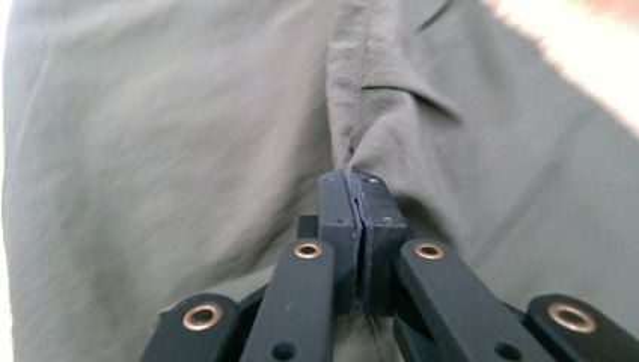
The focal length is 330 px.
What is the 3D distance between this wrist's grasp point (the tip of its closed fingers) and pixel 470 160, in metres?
0.10

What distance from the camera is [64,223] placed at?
0.17m

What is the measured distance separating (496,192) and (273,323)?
0.496 ft

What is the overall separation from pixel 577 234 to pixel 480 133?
68 mm

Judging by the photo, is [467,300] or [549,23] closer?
[467,300]

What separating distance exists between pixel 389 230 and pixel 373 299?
19 mm

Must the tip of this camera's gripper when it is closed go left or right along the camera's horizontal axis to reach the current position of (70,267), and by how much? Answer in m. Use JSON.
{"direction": "left", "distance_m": 0.131}

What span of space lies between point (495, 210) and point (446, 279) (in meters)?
0.12

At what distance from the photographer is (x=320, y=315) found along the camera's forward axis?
0.179 feet

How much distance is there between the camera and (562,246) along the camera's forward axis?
6.07 inches

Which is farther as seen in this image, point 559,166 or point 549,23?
point 549,23

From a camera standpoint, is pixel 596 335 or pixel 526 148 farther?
pixel 526 148

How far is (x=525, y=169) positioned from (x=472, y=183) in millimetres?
30

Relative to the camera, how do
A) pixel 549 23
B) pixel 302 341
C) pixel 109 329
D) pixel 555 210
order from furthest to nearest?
1. pixel 549 23
2. pixel 555 210
3. pixel 109 329
4. pixel 302 341

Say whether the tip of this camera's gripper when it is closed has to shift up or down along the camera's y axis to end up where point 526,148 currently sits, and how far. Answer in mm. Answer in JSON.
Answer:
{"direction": "up", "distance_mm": 25}

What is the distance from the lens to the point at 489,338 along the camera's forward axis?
50 millimetres

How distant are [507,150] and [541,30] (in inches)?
3.85

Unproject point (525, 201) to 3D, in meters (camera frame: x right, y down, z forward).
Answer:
(0.104, 0.010, 0.165)

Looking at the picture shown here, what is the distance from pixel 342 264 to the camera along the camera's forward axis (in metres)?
0.08

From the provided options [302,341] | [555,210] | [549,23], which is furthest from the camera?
[549,23]

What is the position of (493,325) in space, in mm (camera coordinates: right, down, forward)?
(28, 23, 52)

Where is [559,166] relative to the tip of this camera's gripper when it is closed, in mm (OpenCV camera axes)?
(117, -15, 58)

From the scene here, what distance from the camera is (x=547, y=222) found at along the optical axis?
0.16 meters

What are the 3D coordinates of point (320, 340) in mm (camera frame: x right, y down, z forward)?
(0, 24, 50)

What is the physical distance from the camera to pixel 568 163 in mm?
172

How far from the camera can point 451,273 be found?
6.7cm

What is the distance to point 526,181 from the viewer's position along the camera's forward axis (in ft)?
0.55
